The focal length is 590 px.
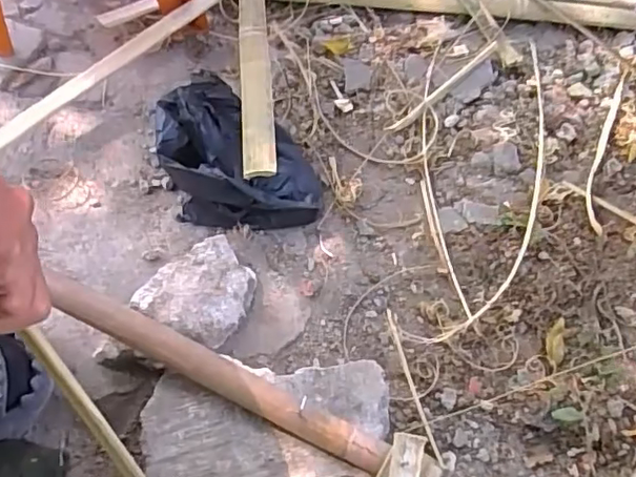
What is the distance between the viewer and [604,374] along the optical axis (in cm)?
69.3

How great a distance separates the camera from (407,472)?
0.526 metres

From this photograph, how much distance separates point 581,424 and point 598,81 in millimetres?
501

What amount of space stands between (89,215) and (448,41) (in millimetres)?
562

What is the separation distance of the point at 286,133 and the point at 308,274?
196 mm

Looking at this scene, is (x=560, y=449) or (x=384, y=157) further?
(x=384, y=157)

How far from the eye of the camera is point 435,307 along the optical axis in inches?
28.77

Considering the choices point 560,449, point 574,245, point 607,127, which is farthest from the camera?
point 607,127

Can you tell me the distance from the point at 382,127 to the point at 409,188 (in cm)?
9.8

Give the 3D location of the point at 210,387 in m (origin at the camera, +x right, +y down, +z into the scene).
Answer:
(-0.108, 0.150, 0.588)

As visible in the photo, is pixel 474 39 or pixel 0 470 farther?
pixel 474 39

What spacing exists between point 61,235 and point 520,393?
582 millimetres

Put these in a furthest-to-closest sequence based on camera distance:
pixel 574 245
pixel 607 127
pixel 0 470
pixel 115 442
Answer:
pixel 607 127
pixel 574 245
pixel 0 470
pixel 115 442

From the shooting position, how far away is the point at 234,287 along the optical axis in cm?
66.4

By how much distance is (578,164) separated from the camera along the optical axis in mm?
810

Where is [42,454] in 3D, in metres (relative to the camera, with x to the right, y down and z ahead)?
(-0.287, 0.225, 0.603)

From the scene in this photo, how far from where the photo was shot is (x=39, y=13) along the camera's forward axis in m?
0.887

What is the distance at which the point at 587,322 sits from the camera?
0.712 metres

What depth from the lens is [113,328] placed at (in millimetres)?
587

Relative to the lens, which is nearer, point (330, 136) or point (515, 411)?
point (515, 411)

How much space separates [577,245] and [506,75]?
0.272 metres

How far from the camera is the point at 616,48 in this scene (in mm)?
897

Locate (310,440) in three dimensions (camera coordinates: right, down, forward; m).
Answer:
(-0.007, 0.201, 0.580)
